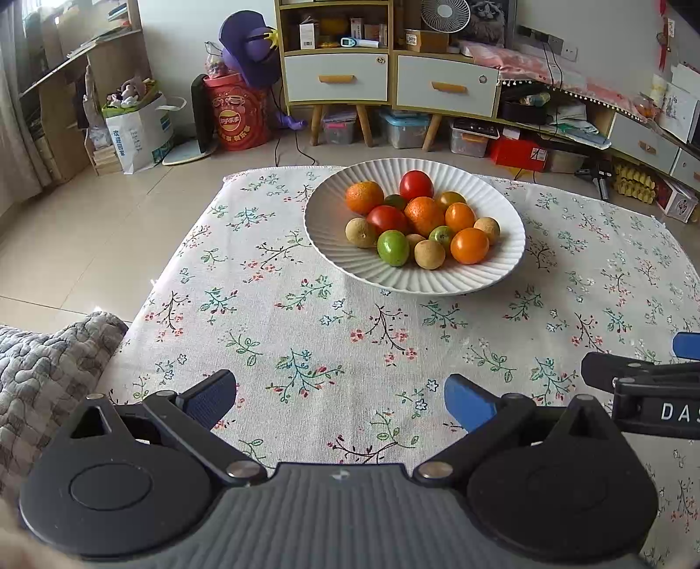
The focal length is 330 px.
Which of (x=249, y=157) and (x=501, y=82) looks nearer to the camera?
(x=501, y=82)

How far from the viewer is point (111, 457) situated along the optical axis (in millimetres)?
53

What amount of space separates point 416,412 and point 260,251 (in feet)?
0.706

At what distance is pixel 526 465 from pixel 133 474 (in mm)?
82

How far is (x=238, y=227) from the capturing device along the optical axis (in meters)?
0.352

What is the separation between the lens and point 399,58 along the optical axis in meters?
0.852

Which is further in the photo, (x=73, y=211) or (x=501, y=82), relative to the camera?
(x=73, y=211)

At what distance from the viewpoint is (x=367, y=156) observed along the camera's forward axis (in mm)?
1117

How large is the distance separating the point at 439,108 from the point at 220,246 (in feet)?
3.328

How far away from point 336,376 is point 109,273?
91.0 centimetres

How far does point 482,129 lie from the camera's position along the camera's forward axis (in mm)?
1017

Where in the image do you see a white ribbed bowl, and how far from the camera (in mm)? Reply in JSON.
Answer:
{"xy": [333, 237], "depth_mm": 286}

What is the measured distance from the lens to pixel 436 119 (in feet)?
3.400

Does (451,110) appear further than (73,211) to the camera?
No

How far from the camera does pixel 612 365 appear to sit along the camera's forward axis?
0.119m

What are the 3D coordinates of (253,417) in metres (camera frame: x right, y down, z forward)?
(-0.061, 0.083, 0.214)

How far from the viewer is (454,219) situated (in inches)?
11.02

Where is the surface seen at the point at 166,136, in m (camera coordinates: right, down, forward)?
(-0.809, -0.759, 1.226)
